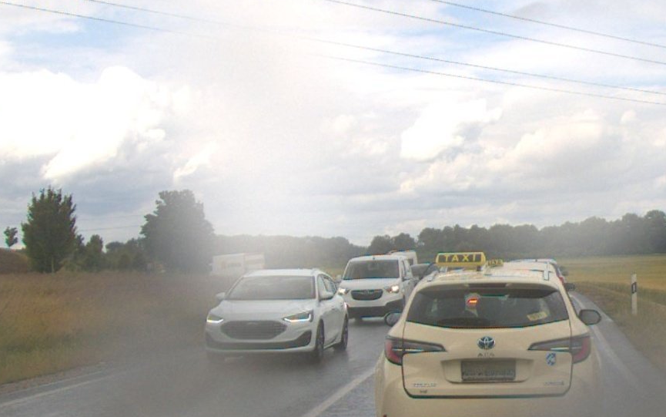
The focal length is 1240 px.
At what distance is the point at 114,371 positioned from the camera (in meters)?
19.7

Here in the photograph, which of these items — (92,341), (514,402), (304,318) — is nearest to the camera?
(514,402)

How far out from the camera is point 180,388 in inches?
625

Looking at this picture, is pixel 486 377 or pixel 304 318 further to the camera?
pixel 304 318

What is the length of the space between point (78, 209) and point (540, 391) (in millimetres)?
72243

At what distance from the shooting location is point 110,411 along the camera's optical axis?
44.0 ft

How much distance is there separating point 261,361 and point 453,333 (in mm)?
11714

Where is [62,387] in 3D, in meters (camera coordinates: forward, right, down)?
(16.55, -3.44, 2.20)

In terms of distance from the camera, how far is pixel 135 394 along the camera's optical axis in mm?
15470

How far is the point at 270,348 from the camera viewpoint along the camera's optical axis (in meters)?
20.0

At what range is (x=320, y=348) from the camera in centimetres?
2023

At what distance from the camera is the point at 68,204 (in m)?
78.0

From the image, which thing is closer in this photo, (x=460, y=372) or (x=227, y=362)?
(x=460, y=372)

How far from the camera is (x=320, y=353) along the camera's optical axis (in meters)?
20.4

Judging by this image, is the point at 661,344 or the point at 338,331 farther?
the point at 338,331

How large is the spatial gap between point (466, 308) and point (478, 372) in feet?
5.97

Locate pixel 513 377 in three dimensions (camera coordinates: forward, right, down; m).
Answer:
(8.64, 1.26, 1.13)

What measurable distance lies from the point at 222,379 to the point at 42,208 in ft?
207

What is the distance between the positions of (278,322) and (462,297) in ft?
36.6

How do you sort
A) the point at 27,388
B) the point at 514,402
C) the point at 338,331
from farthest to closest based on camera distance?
the point at 338,331, the point at 27,388, the point at 514,402

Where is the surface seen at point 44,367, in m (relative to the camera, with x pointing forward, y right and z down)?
(20.89, -4.62, 2.46)

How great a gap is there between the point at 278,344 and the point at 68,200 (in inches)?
2374

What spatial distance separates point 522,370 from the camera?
868 centimetres
